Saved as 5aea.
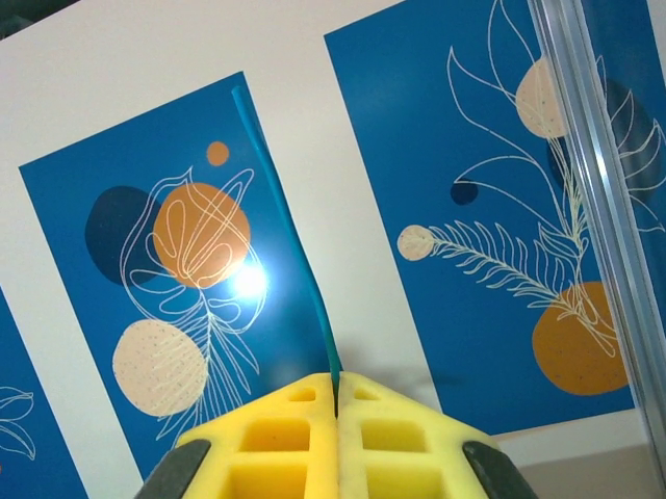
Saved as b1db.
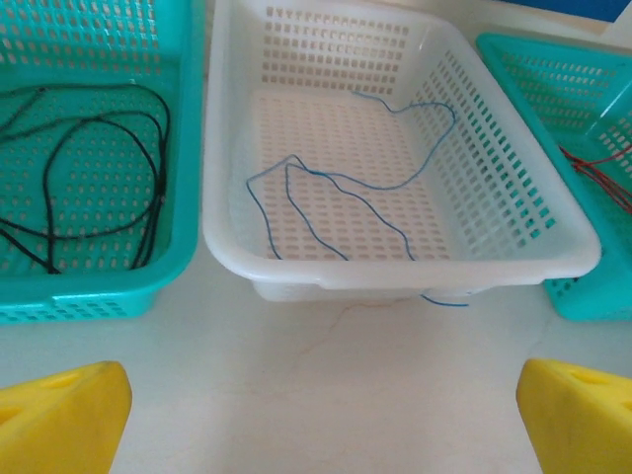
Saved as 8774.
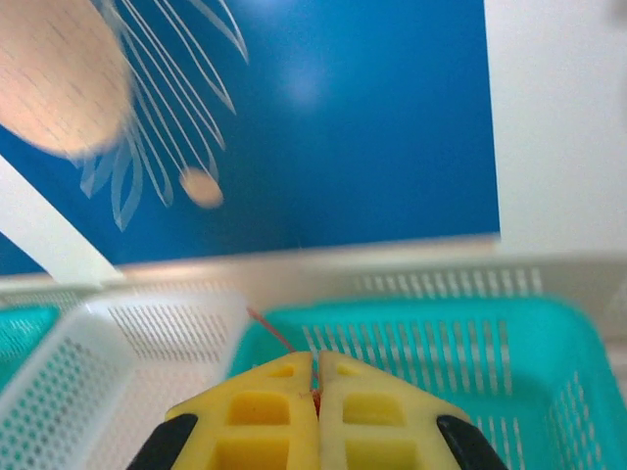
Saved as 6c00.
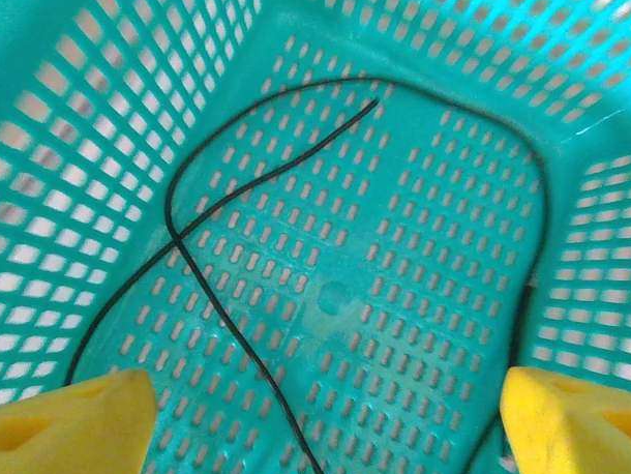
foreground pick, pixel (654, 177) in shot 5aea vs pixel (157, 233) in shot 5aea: pixel (654, 177) in shot 5aea
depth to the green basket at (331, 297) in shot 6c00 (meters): 0.204
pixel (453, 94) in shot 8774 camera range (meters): 0.224
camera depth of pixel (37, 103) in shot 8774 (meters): 0.302
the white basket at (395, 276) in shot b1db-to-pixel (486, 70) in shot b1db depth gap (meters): 0.169
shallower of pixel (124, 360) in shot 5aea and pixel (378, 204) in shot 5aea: pixel (378, 204) in shot 5aea
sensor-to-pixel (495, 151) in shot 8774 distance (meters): 0.242
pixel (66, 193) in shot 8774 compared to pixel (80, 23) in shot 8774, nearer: pixel (80, 23) in shot 8774
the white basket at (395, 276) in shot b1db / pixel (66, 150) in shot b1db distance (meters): 0.320
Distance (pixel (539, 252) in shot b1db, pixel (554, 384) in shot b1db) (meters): 0.239
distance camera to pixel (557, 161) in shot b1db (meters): 0.312
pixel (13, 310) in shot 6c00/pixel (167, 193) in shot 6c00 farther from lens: pixel (167, 193) in shot 6c00
